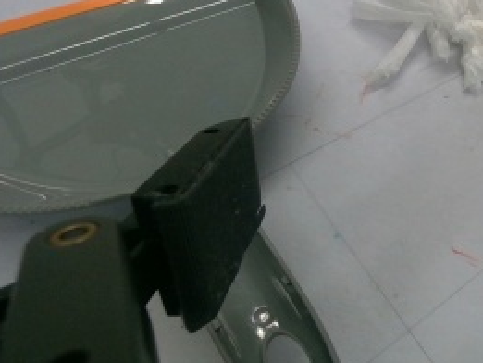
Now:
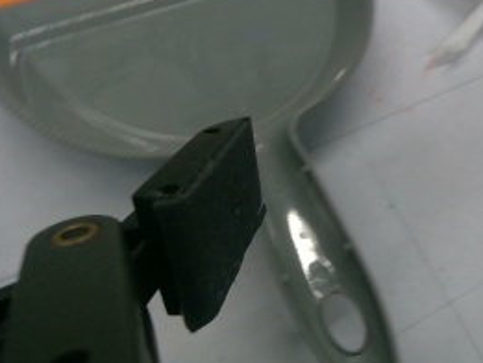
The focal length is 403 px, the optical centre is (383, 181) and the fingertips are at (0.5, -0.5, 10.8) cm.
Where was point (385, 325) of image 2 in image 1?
out of view
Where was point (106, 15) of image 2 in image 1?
[31, 63]
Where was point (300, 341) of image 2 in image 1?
out of view
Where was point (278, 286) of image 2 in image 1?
[213, 335]
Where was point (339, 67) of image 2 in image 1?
[271, 94]
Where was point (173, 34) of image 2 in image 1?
[102, 79]
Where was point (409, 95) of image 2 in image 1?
[347, 121]
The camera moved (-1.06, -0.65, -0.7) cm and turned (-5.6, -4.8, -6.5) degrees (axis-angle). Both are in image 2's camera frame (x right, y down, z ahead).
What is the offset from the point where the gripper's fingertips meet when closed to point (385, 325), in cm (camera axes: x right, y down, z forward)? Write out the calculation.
Same point in image 1: out of view, so can't triangulate
Depth by eye ≈ 16.3 cm
Right of the camera = (x − centre x) × depth ÷ focal length = (385 − 383) × 16.3 ÷ 403 = 0.1 cm
Down from the camera = (y − centre y) × depth ÷ focal length = (325 − 181) × 16.3 ÷ 403 = 5.8 cm
Offset = (right, down, depth) − fingertips = (0.1, 5.8, 16.3) − (0.5, -0.5, 10.8) = (-0.4, 6.3, 5.5) cm
Would the fingertips close on that exact spot? no
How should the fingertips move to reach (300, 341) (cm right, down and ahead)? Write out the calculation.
Same point in image 1: out of view, so can't triangulate
Depth by eye ≈ 15.9 cm
Right of the camera = (x − centre x) × depth ÷ focal length = (300 − 383) × 15.9 ÷ 403 = -3.3 cm
Down from the camera = (y − centre y) × depth ÷ focal length = (341 − 181) × 15.9 ÷ 403 = 6.3 cm
Offset = (right, down, depth) − fingertips = (-3.3, 6.3, 15.9) − (0.5, -0.5, 10.8) = (-3.8, 6.8, 5.1) cm
Would the fingertips close on that exact spot? no
